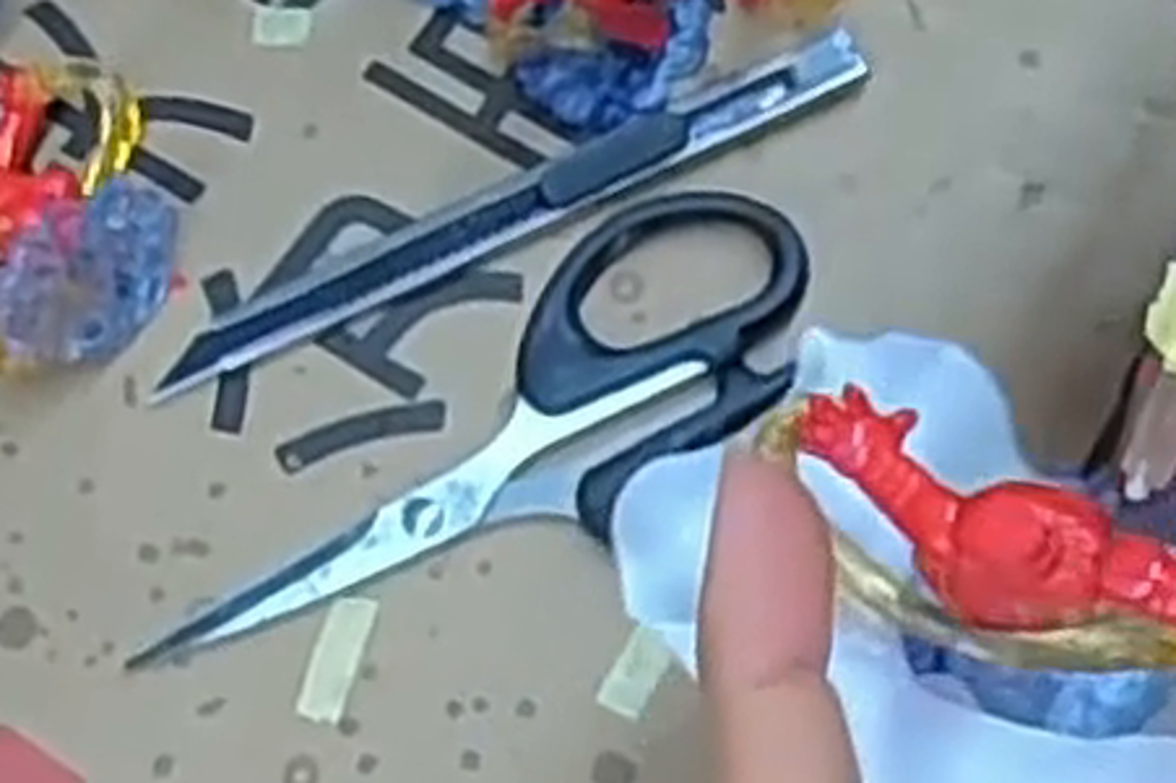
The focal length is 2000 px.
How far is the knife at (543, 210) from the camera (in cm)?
34.9
